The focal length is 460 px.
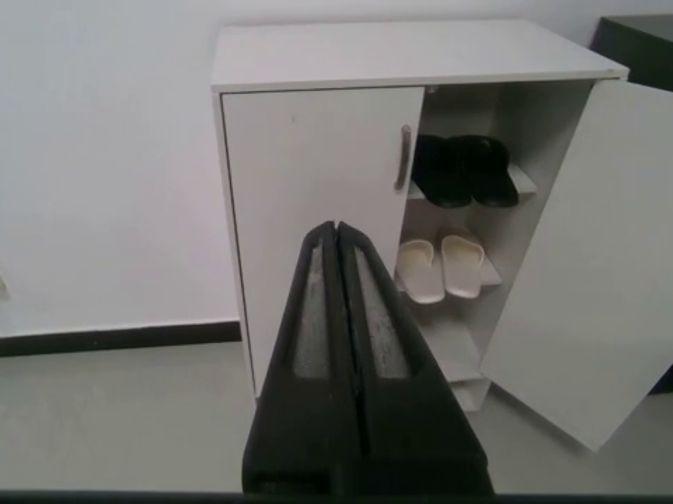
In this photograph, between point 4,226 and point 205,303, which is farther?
point 205,303

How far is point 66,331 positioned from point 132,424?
1.075 feet

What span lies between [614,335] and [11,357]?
144.9 centimetres

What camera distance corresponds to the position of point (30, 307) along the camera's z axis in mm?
1122

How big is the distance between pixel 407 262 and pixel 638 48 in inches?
21.48

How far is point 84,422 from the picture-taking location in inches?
43.27

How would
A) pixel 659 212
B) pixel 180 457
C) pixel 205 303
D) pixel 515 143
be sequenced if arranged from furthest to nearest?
pixel 205 303, pixel 180 457, pixel 515 143, pixel 659 212

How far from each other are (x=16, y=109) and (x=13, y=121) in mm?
25

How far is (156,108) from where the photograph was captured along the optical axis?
0.864m

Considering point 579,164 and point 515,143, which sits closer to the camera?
point 579,164

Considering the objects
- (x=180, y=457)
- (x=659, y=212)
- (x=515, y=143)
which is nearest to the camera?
(x=659, y=212)

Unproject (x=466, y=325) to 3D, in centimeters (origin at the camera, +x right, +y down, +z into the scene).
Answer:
(32.5, 18.7, 119.1)

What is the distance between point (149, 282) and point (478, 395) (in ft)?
2.860

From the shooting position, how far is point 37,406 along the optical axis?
3.659 ft

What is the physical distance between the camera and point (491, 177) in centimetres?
85.2

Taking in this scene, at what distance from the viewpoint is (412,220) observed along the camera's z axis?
110.2cm

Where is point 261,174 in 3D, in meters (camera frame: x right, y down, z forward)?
(-0.108, -0.111, 0.650)

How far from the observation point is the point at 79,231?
100.5 centimetres

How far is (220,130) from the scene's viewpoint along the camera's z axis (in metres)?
0.585

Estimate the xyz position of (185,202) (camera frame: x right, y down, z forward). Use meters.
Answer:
(-0.339, -0.111, 1.005)

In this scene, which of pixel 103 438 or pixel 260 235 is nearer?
pixel 260 235

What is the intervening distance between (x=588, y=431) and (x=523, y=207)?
0.467 meters

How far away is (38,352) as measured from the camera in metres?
1.213
